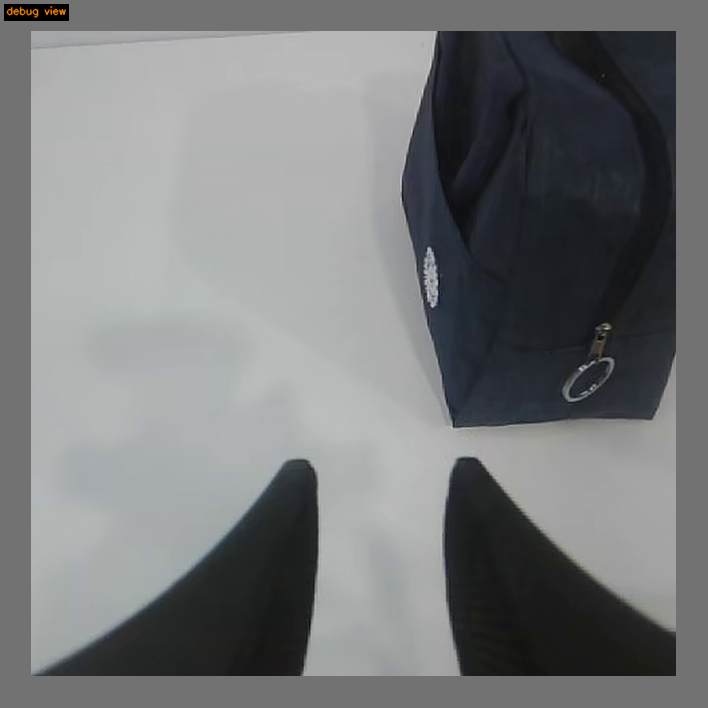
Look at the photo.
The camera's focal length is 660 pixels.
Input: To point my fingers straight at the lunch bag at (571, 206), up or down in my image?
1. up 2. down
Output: 1
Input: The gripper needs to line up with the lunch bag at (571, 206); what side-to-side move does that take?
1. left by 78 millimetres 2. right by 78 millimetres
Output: 2
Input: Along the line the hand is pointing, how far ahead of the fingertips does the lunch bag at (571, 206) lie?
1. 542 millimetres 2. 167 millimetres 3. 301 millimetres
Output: 2
